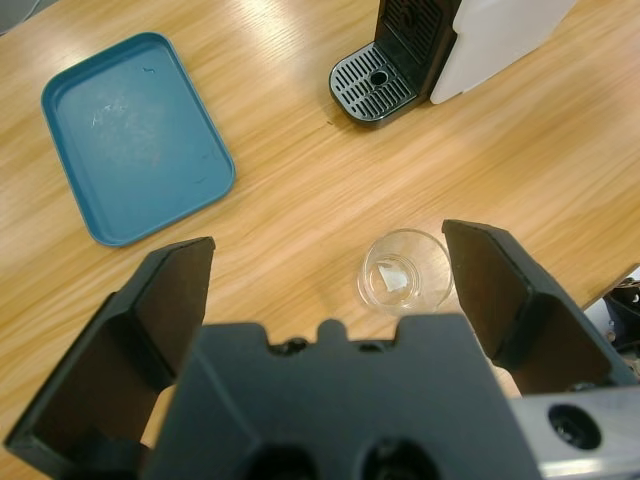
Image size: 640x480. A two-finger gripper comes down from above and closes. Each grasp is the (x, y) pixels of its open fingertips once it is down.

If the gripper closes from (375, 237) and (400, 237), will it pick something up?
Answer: No

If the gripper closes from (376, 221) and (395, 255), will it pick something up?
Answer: Yes

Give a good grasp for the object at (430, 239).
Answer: [[382, 226], [393, 248]]

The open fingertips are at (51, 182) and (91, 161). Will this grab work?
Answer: Yes

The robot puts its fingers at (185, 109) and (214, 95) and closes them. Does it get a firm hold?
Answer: Yes

